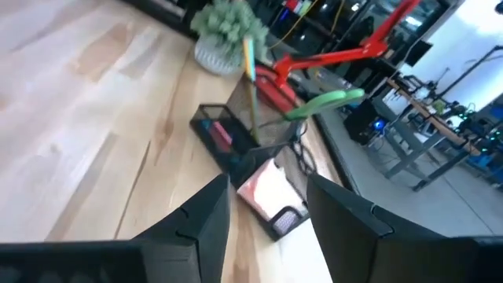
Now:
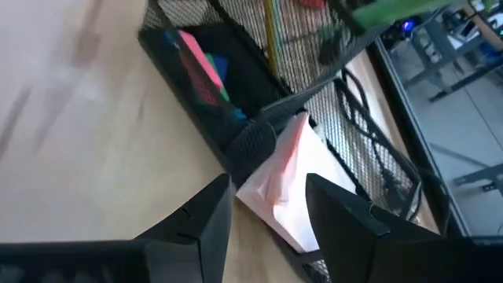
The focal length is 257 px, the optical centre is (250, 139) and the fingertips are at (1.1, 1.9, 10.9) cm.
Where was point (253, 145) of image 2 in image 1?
[244, 168]
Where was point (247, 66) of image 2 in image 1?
[242, 138]
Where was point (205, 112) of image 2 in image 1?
[221, 157]
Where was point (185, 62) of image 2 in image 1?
[212, 134]
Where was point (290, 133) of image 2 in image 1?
[263, 166]
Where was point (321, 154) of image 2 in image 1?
[280, 179]
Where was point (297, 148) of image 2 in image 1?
[264, 172]
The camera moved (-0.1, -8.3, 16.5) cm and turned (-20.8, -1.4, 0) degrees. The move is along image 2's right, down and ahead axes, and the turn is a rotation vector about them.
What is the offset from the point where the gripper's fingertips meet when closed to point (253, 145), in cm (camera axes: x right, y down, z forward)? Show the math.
In image 1: (244, 168)
Lens distortion: small
Without the rotation = (244, 168) rotated by (20.8, 1.4, 0) degrees = (250, 73)
Shift in y = 73 - 145 = -72 px
Pixels from centre = 73 - 139 = -66 px
Depth = (focal length * move down - pixels from centre * move ahead) / shift = (257 * (-8.3) - (-66) * 16.5) / (-72) = (-2133.1 - (-1089)) / (-72) = -1044.1 / (-72) = 14.5 cm
Right of the camera = (x - centre x) * depth / focal length = (253 - 250) * 14.5 / 257 = 0.2 cm
Down from the camera = (y - centre y) * depth / focal length = (145 - 139) * 14.5 / 257 = 0.3 cm
Offset = (right, down, depth) - fingertips = (0.2, 0.3, 14.5) - (1.1, 1.9, 10.9) = (-0.9, -1.6, 3.6) cm
Is that point where the fingertips would close? no
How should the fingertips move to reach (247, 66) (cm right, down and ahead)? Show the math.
In image 1: (242, 138)
Lens distortion: small
Without the rotation = (242, 138) rotated by (20.8, 1.4, 0) degrees = (248, 40)
Shift in y = 40 - 66 = -26 px
Pixels from centre = 40 - 139 = -99 px
Depth = (focal length * move down - pixels from centre * move ahead) / shift = (257 * (-8.3) - (-99) * 16.5) / (-26) = (-2133.1 - (-1633.5)) / (-26) = -499.6 / (-26) = 19.2 cm
Right of the camera = (x - centre x) * depth / focal length = (247 - 250) * 19.2 / 257 = -0.2 cm
Down from the camera = (y - centre y) * depth / focal length = (66 - 139) * 19.2 / 257 = -5.5 cm
Offset = (right, down, depth) - fingertips = (-0.2, -5.5, 19.2) - (1.1, 1.9, 10.9) = (-1.3, -7.4, 8.3) cm
Is that point where the fingertips would close? no
